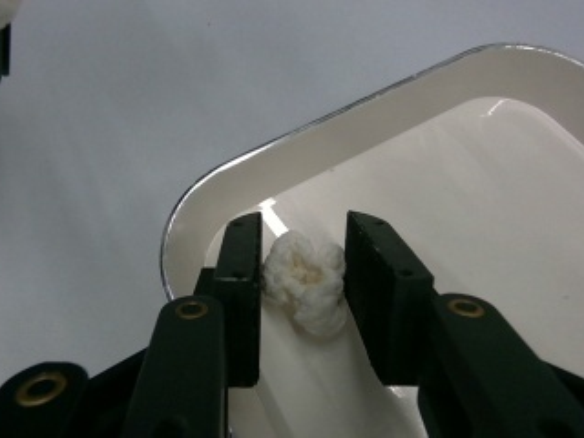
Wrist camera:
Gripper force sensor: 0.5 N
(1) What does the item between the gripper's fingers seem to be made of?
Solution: Soft white fabric or yarn
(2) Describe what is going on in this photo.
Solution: A dark two-fingered gripper has a small, crumpled white bundle between its fingers. Below it is a shiny white tray with rounded corners and a dark rim, resting on a plain pale grey surface.
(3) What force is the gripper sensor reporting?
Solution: 0.5 N
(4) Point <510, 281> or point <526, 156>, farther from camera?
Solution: Point <526, 156>.
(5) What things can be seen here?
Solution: A dark gripper, a crumpled white bundle, and a white tray on a pale grey surface are in view.
